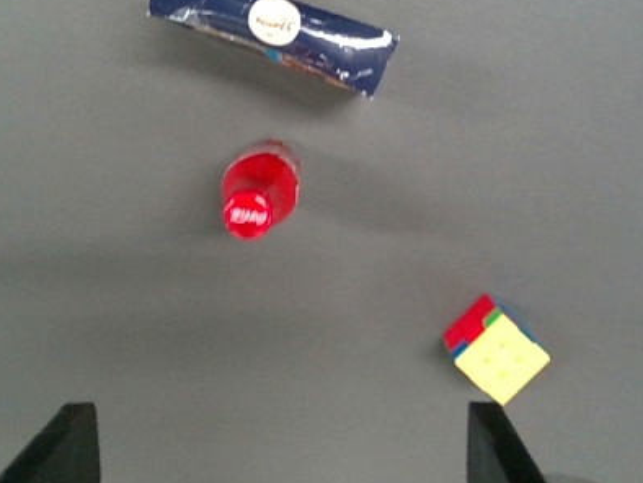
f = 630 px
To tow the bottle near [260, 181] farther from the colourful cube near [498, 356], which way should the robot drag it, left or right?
left
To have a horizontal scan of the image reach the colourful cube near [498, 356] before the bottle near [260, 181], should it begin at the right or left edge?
right
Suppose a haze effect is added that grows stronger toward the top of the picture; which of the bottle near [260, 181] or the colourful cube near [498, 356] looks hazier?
the bottle
